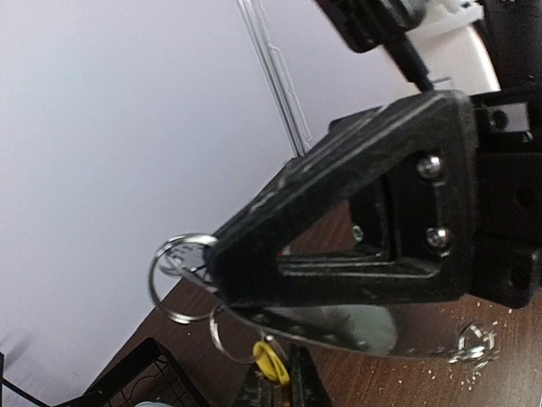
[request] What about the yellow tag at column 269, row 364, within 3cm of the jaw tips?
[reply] Yes
